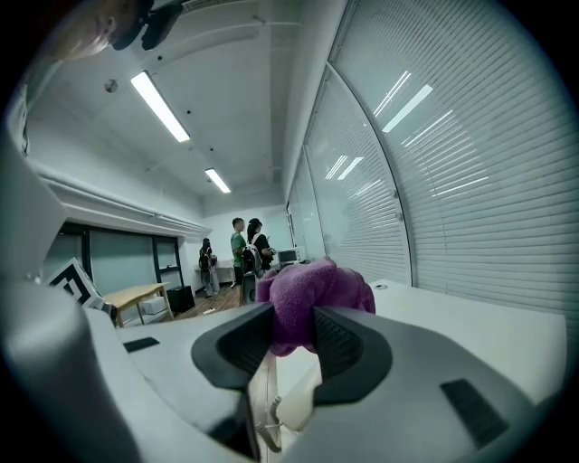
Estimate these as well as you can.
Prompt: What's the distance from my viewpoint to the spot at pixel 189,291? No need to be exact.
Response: Around 2.6 m.

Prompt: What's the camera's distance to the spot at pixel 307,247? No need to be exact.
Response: Around 2.5 m.

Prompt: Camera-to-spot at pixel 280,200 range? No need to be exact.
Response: Around 4.9 m.

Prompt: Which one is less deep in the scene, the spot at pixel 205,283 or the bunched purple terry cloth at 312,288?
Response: The bunched purple terry cloth at 312,288.

